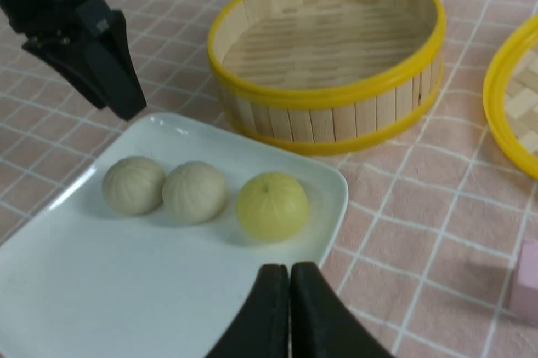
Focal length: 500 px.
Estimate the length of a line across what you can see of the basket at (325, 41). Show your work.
True span ≈ 21.1 cm
Edges: (209, 60), (442, 60)
Apparent span = 442 − 209 = 233 px
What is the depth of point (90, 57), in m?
0.331
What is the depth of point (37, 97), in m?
0.620
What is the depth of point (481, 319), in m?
0.321
